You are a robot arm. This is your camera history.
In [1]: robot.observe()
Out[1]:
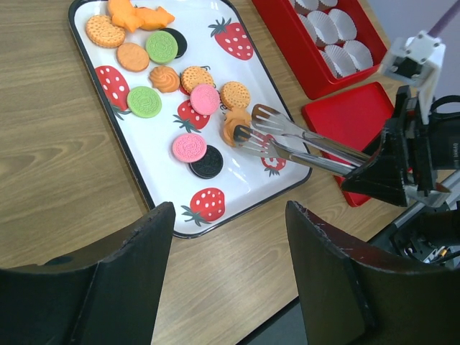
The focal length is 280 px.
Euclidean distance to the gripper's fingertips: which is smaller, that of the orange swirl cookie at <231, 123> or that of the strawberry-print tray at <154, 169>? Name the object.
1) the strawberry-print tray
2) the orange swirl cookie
1)
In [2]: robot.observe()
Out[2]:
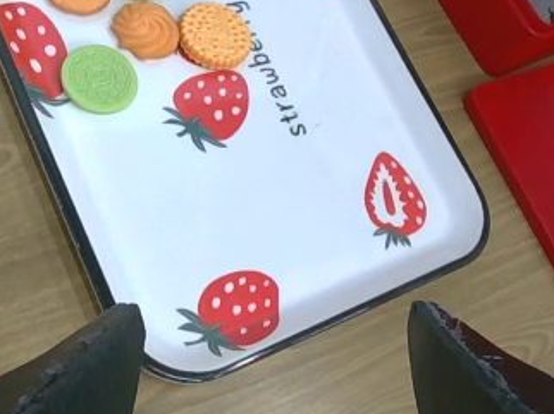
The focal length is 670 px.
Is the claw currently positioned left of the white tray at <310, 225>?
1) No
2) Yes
2)
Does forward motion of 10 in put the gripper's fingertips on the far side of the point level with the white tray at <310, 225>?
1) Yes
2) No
1)
